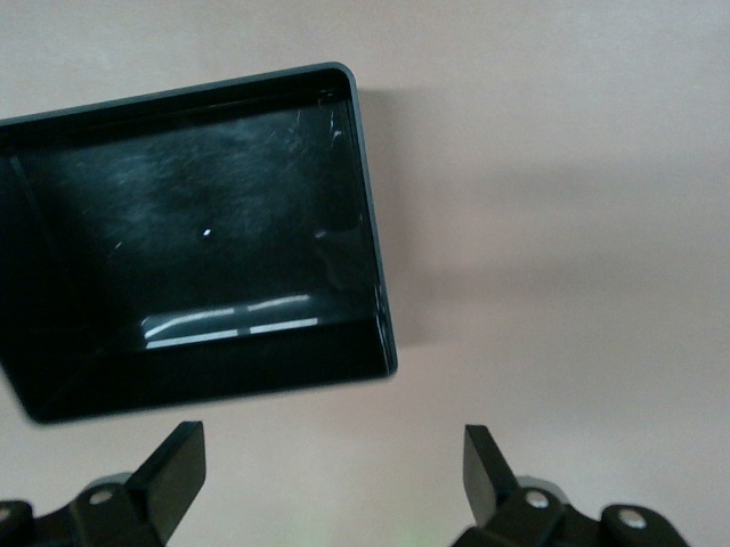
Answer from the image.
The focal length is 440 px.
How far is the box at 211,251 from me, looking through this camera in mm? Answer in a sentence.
The depth is 423 millimeters.
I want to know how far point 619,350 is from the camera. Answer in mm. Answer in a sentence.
The camera is 469 millimeters from point 619,350.
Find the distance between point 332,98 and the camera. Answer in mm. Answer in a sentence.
It's about 376 millimeters away.
